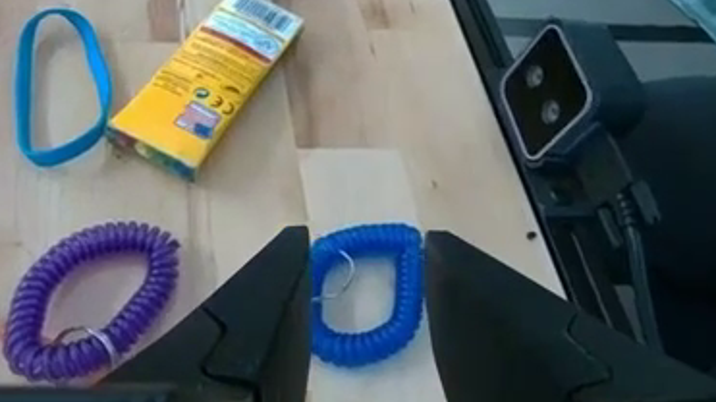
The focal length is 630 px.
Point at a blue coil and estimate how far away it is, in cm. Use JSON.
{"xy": [350, 350], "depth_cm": 20.0}
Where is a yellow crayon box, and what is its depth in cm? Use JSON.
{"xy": [170, 124], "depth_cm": 22.9}
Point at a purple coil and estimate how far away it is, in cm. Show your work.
Pixel: (41, 362)
Edges: (17, 372), (159, 229)
Apparent size = √((159 − 17)² + (372 − 229)²) = 202 px
Physical size ≈ 5.9 cm
Distance = focal length × physical size ÷ apparent size = 630 × 5.9 ÷ 202 = 18.4 cm
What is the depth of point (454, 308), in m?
0.090
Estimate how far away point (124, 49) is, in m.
0.263
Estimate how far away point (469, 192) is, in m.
0.255
